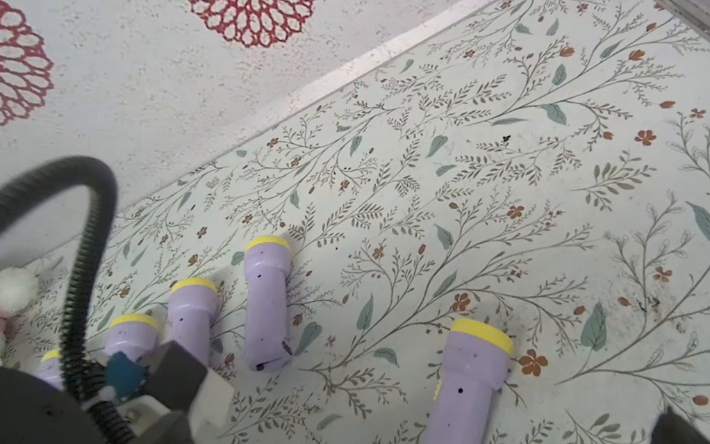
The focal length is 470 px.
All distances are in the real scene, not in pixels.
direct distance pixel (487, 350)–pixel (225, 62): 55 cm
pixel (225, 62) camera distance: 69 cm
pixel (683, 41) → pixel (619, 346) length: 30 cm
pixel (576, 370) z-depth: 31 cm
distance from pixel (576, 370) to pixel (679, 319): 8 cm
